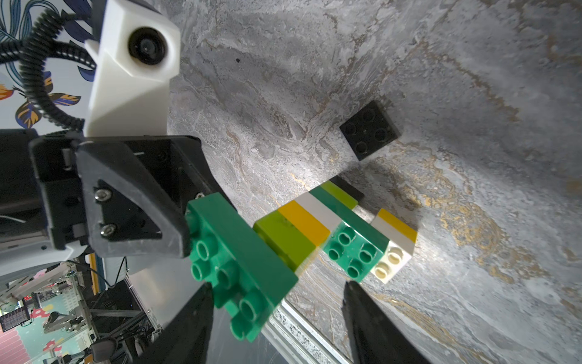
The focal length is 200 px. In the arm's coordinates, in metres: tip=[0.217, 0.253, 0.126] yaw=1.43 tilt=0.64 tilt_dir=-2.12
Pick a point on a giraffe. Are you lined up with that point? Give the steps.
Giraffe: at (302, 220)
Where the gripper would land if lowered straight down: (283, 293)
Error right in the image ≈ -0.010 m (measured in the arm's xy plane; from this camera angle, the point appears right of the landing spot)
Error up in the image ≈ 0.019 m
Image right, in the arm's axes = (cos(yaw), sin(yaw)) = (cos(1.43), sin(1.43)) = (0.140, 0.990)
Image up, in the arm's axes = (-sin(yaw), cos(yaw)) = (-0.990, 0.140)
Move = error right × image right + error up × image up = -0.010 × (0.140, 0.990) + 0.019 × (-0.990, 0.140) = (-0.020, -0.007) m
Target = tip + move = (0.217, 0.253) + (-0.020, -0.007) = (0.197, 0.246) m
Length of the move = √((-0.020)² + (-0.007)²) = 0.021 m
Lined up (within 0.02 m)? 0.021 ≥ 0.02, so no
